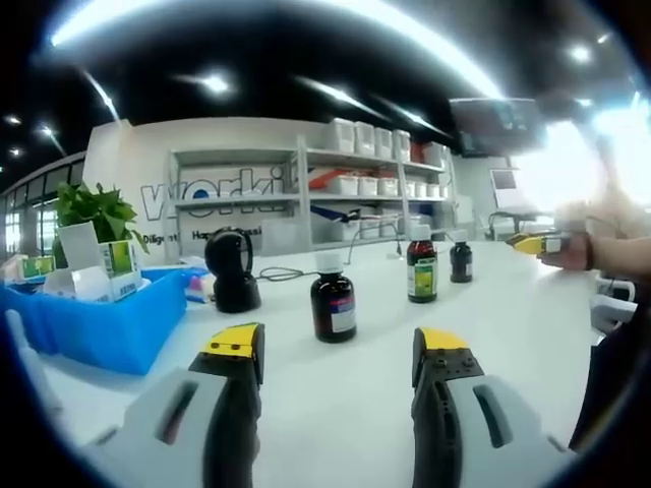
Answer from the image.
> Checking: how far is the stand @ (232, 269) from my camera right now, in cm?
Approximately 30.8 centimeters.
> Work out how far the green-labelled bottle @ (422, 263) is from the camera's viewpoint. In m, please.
Approximately 0.291 meters.
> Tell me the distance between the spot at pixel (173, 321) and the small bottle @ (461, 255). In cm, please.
Approximately 48.8 centimeters.
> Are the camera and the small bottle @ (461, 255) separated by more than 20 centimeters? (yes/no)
Yes.
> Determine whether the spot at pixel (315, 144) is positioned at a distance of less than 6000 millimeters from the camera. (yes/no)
Yes.
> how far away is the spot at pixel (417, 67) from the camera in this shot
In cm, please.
Approximately 223.7 centimeters.
